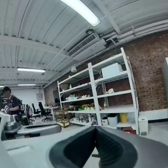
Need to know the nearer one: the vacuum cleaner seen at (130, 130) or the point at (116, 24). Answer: vacuum cleaner seen at (130, 130)
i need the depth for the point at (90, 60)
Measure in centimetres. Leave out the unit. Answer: 287
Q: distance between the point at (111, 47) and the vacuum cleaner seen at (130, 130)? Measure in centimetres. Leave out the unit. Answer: 236
